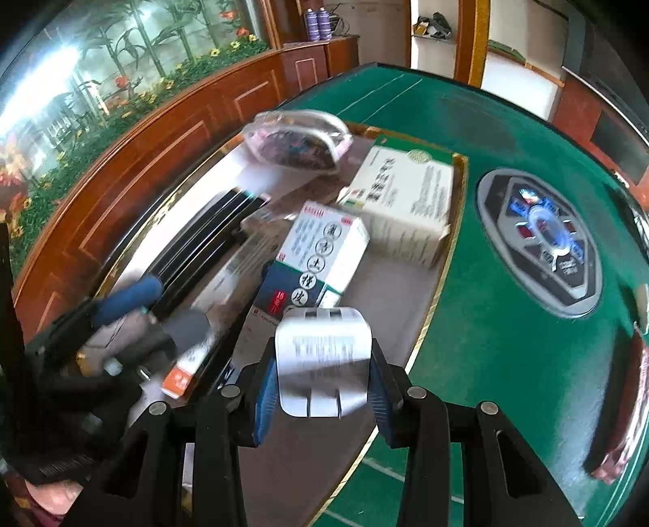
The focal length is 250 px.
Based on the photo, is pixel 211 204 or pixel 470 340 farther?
pixel 211 204

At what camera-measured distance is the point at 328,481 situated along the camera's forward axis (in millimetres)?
112

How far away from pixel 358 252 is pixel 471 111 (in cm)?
39.6

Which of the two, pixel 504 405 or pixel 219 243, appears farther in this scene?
pixel 219 243

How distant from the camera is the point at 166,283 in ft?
0.587

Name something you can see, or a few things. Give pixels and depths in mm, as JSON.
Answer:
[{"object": "green felt table", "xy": [507, 365], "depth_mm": 131}, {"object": "smooth white plug adapter", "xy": [323, 357], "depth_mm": 101}]

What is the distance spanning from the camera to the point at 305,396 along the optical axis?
0.100 meters

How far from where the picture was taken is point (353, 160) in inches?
7.66

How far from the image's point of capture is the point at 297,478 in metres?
0.114

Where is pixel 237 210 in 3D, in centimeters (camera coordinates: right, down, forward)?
(-7.2, -6.0, 20.2)

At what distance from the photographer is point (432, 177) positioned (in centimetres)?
15.6

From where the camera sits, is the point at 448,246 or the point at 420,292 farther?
the point at 420,292

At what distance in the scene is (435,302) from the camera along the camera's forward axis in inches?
4.67

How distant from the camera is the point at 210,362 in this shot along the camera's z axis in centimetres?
14.9

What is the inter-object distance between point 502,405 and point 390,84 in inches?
20.78

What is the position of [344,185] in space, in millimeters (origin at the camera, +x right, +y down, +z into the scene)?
(21, -84, 211)

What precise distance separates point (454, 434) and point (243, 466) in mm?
128

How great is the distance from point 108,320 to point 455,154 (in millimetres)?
293
